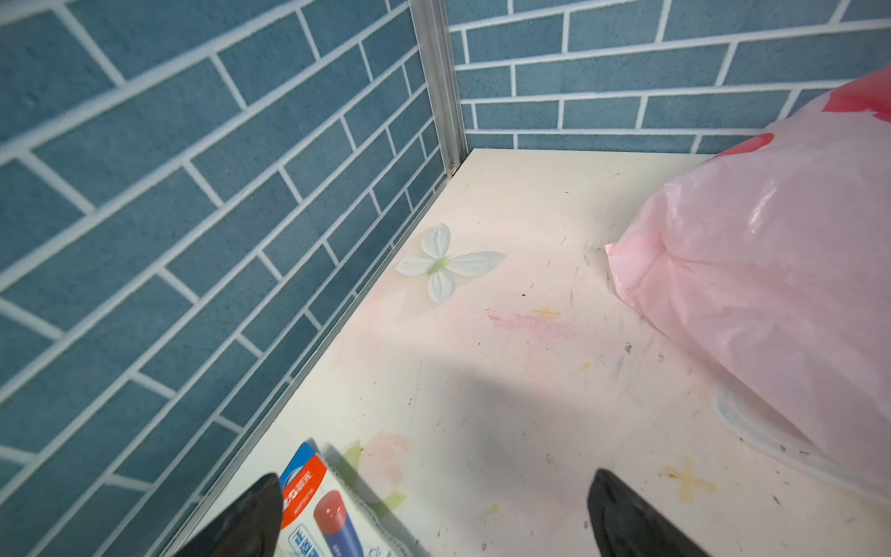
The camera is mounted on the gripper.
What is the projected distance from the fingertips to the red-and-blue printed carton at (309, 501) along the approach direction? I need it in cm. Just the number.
7.1
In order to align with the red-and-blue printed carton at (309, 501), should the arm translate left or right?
left
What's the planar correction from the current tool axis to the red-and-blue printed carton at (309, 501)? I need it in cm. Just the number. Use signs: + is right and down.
-8.7, 12.6
